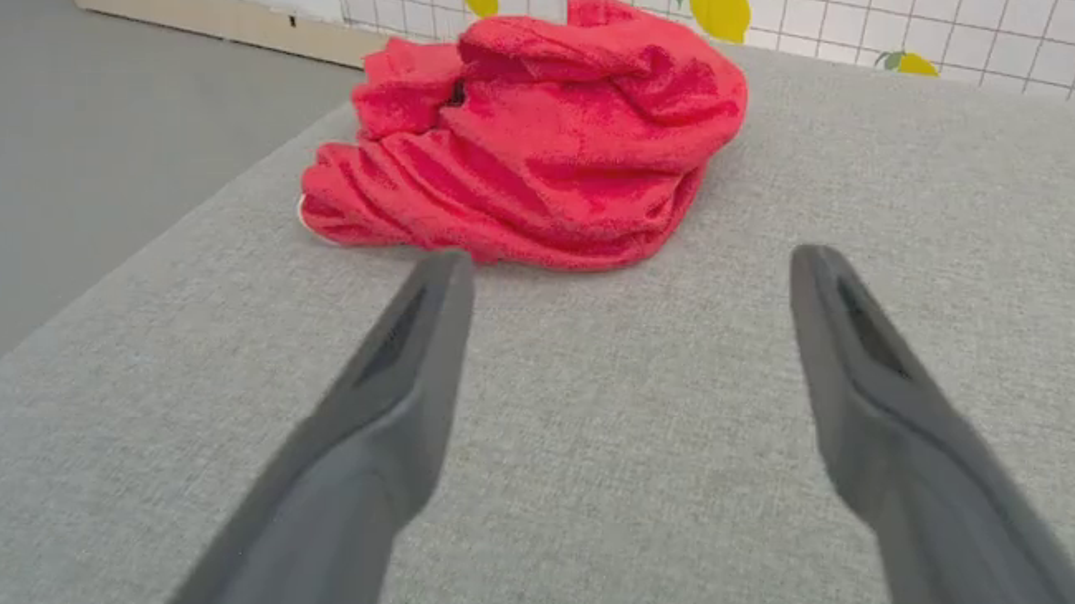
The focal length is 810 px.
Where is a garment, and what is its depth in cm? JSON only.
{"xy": [548, 126], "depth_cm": 32.1}
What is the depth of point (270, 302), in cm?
32.1
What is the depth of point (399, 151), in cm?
34.3
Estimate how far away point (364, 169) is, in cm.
34.2
